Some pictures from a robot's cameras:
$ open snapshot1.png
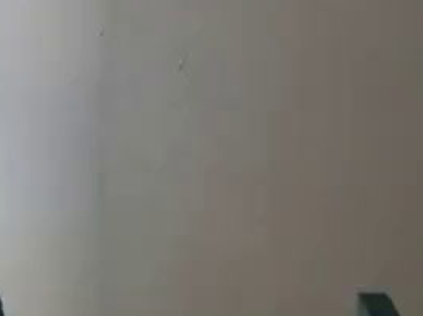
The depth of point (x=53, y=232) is 64cm.
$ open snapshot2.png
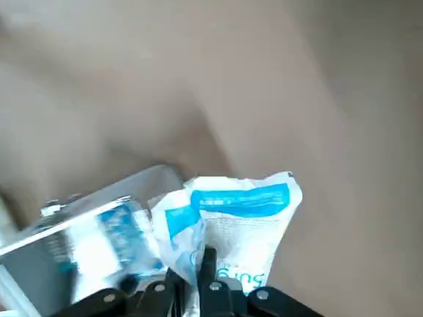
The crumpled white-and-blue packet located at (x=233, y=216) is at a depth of 15cm.
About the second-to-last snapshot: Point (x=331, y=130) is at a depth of 61cm.
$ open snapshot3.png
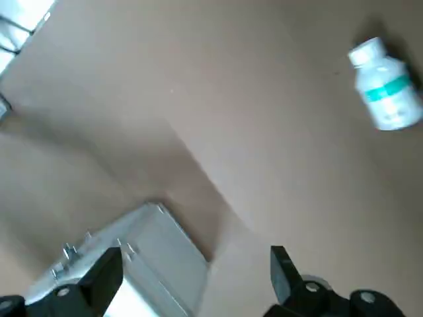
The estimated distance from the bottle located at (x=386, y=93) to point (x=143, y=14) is 31cm.
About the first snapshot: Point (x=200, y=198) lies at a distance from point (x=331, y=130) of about 15cm.
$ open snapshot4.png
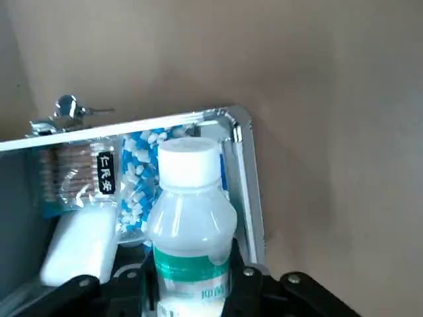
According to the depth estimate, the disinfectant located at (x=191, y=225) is 11cm from the camera.
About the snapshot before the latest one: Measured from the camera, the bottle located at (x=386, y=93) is 28cm away.
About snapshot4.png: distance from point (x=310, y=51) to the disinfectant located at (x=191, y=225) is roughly 20cm
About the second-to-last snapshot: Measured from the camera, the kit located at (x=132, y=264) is 31cm away.
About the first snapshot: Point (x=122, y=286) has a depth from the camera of 65cm.
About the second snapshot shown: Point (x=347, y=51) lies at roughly 31cm from the camera.
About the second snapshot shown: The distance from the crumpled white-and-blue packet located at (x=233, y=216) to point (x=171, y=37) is 27cm.
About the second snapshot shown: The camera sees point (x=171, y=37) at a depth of 34cm.
